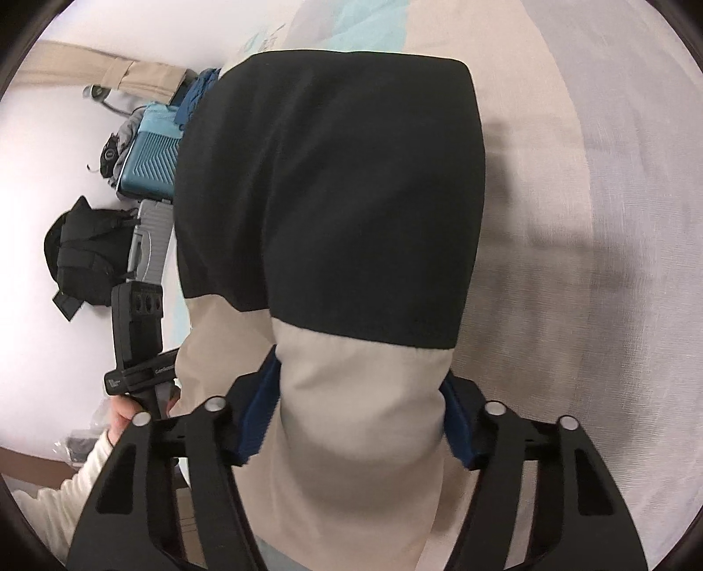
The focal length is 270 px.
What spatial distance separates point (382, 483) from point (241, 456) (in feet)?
0.173

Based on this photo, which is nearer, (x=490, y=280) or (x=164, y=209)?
(x=490, y=280)

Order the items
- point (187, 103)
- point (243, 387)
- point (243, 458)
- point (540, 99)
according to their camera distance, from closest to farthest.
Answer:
1. point (243, 458)
2. point (243, 387)
3. point (540, 99)
4. point (187, 103)

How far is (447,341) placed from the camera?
3.29 inches

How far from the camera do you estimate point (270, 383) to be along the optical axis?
0.093 metres

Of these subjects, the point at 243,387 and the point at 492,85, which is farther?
the point at 492,85

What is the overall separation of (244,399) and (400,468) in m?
0.060

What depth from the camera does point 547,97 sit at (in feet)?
0.340

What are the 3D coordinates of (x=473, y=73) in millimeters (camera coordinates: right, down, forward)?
(80, -150, 133)

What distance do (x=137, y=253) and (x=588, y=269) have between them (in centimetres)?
111.4

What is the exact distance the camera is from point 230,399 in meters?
0.078

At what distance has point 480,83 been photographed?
0.131 metres

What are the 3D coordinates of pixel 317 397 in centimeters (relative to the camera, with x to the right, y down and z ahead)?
(-1.5, 3.8, 8.8)

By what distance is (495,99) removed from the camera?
0.125 meters

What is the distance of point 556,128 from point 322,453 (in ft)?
0.641

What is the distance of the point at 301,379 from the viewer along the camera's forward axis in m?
0.090

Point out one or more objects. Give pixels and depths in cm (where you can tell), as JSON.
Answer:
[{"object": "teal case", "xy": [152, 165], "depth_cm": 69.7}, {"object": "black bag", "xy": [88, 251]}, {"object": "jacket", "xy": [352, 374]}]

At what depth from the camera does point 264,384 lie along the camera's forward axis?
0.289 ft
